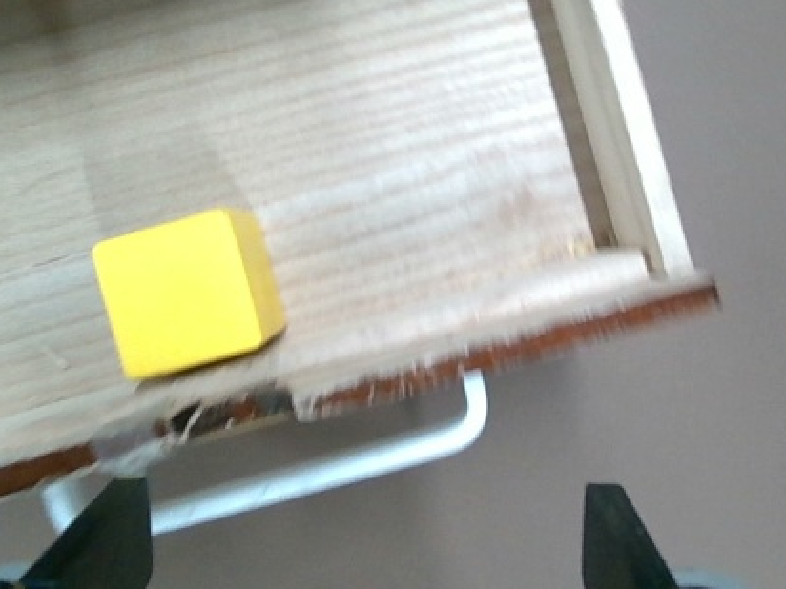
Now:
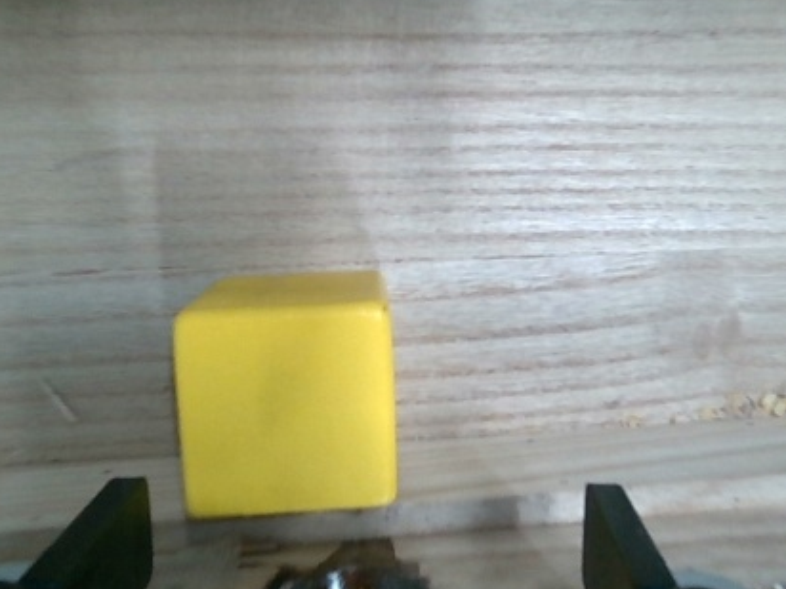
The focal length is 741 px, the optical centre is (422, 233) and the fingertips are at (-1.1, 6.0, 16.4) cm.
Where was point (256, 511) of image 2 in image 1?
[171, 368]
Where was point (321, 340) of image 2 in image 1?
[188, 239]
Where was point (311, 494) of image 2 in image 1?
[204, 349]
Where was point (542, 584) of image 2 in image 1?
[364, 370]
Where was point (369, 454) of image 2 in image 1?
[238, 314]
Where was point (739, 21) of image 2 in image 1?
out of view
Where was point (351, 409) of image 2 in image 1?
[219, 284]
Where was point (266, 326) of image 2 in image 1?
[149, 239]
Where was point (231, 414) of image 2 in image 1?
[139, 304]
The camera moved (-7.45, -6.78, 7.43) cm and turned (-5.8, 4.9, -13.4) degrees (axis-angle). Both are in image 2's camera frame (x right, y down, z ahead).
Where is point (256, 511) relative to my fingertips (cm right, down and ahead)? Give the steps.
In image 1: (171, 368)
Lens distortion: small
With the camera's turn undone = (171, 368) rotated by (5.8, -4.9, 13.4) degrees = (85, 225)
Shift in y = 225 - 511 = -286 px
Pixels from centre = 225 - 233 = -8 px
Depth = (focal length * move down - pixels from centre * move ahead) / shift = (741 * (-6.78) - (-8) * 7.43) / (-286) = (-5023.98 - (-59.44)) / (-286) = -4964.54 / (-286) = 17.4 cm
Right of the camera = (x - centre x) * depth / focal length = (256 - 422) * 17.4 / 741 = -3.9 cm
Down from the camera = (y - centre y) * depth / focal length = (511 - 233) * 17.4 / 741 = 6.5 cm
Offset = (right, down, depth) - fingertips = (-3.9, 6.5, 17.4) - (-1.1, 6.0, 16.4) = (-2.8, 0.5, 1.0) cm
If I closed now, would that point be between the fingertips? maybe
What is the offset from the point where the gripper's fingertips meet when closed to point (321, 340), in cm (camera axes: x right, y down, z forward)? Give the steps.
In image 1: (188, 239)
Lens distortion: small
With the camera's turn undone = (188, 239) rotated by (5.8, -4.9, 13.4) degrees = (129, 99)
Shift in y = 99 - 340 = -241 px
Pixels from centre = 99 - 233 = -134 px
Depth = (focal length * move down - pixels from centre * move ahead) / shift = (741 * (-6.78) - (-134) * 7.43) / (-241) = (-5023.98 - (-995.62)) / (-241) = -4028.36 / (-241) = 16.7 cm
Right of the camera = (x - centre x) * depth / focal length = (321 - 422) * 16.7 / 741 = -2.3 cm
Down from the camera = (y - centre y) * depth / focal length = (340 - 233) * 16.7 / 741 = 2.4 cm
Offset = (right, down, depth) - fingertips = (-2.3, 2.4, 16.7) - (-1.1, 6.0, 16.4) = (-1.2, -3.6, 0.3) cm
If I closed now, would that point be between the fingertips? no
